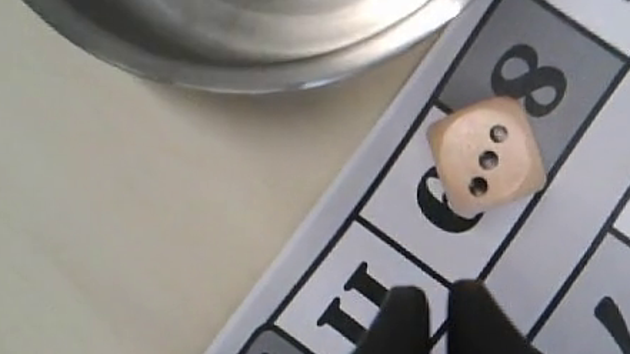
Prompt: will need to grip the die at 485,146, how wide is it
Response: 1.1 inches

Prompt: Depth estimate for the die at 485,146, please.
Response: 7.8 inches

